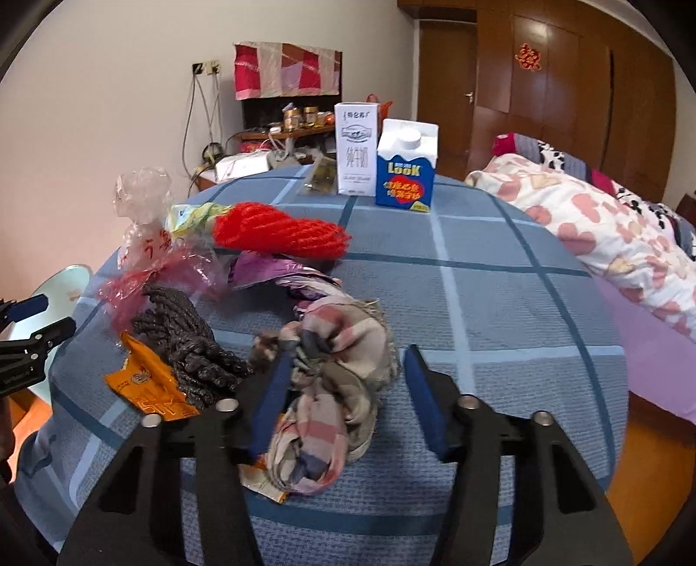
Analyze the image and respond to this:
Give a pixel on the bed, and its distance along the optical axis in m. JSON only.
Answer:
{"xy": [500, 304], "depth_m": 0.189}

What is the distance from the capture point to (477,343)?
16.4cm

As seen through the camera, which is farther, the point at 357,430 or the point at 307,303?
the point at 307,303

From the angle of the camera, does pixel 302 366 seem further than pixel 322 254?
No

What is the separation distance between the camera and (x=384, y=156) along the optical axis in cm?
29.4

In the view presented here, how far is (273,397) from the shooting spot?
0.084 meters

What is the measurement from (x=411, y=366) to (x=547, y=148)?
166.2 cm

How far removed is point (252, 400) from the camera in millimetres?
76

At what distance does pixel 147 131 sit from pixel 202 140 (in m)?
0.353

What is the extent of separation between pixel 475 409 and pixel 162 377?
0.157m

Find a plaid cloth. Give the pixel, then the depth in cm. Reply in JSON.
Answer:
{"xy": [329, 392], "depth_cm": 10.9}

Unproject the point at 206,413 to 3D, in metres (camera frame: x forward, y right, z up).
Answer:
(0.066, -0.041, -0.038)

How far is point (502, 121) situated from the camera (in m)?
2.231

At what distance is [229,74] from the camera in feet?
3.563

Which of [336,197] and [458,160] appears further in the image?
[458,160]

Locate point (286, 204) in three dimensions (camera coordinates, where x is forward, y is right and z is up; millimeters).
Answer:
(336, -76, 106)

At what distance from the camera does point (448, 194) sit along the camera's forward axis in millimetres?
359

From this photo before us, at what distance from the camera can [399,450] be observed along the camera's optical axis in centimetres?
11.4

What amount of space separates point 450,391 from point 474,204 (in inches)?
12.96
